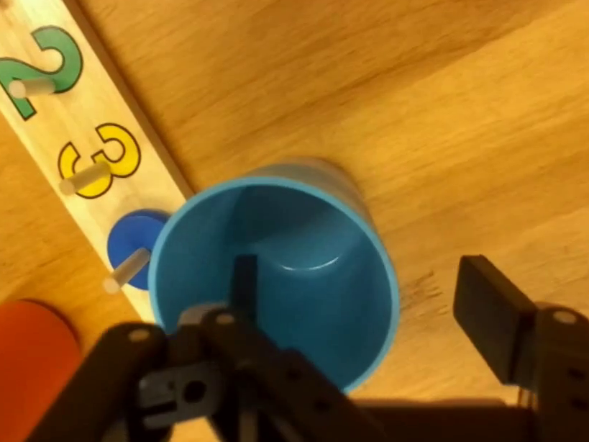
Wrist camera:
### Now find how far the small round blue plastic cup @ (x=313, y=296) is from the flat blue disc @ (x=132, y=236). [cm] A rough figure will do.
Straight line: 8 cm.

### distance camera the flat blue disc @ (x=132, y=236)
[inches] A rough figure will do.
9 in or so.

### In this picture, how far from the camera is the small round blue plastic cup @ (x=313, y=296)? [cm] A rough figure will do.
23 cm.

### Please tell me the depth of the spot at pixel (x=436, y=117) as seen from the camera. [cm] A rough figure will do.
Roughly 22 cm.

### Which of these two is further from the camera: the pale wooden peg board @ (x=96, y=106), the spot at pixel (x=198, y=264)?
The pale wooden peg board @ (x=96, y=106).

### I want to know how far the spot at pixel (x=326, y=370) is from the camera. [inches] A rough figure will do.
That's 7 in.

